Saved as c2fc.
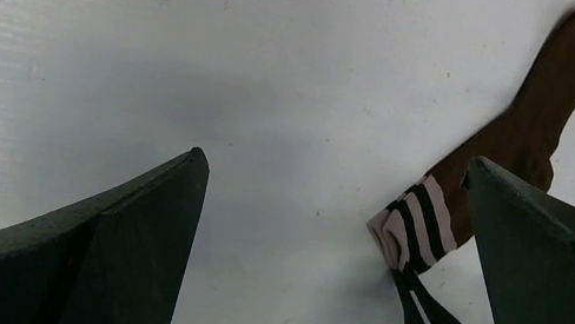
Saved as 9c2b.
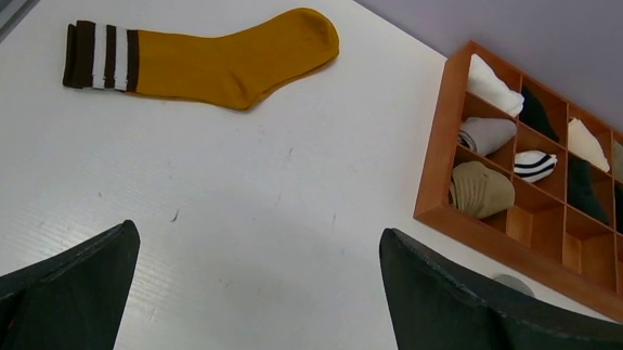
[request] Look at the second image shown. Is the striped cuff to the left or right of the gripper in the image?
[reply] Left
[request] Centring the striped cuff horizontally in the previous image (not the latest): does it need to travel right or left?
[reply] Left
